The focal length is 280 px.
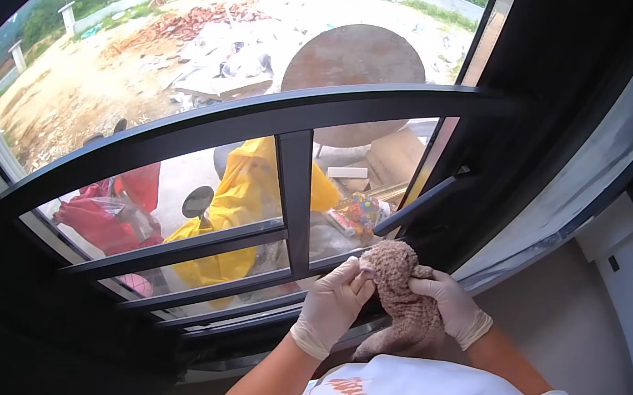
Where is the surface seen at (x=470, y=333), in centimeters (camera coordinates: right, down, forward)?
(20.2, 18.0, 29.8)

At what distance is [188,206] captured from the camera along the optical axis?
704 millimetres

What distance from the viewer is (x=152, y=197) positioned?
1.340 m

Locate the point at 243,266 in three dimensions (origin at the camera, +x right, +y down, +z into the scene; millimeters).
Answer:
(-258, 236, 925)

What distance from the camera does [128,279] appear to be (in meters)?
1.079

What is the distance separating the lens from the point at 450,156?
0.905ft

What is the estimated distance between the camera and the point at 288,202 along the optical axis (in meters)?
0.224

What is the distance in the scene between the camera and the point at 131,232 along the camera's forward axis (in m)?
1.168

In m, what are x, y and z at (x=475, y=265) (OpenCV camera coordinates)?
(0.726, 0.310, 1.106)

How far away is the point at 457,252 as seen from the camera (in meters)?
0.425

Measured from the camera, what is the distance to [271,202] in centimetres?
112.0

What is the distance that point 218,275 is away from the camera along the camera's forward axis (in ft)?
2.845

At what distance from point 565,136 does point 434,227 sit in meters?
0.242
